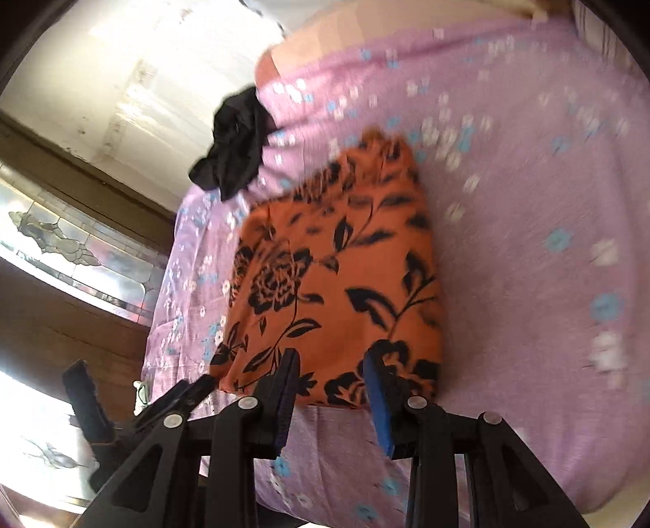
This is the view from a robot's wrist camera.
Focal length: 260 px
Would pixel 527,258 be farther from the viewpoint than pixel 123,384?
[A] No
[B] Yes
[A] No
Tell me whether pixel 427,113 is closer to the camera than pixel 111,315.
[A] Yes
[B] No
[A] Yes
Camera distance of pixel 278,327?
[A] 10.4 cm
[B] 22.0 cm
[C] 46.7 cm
[B] 22.0 cm
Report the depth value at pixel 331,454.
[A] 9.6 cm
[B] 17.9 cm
[B] 17.9 cm
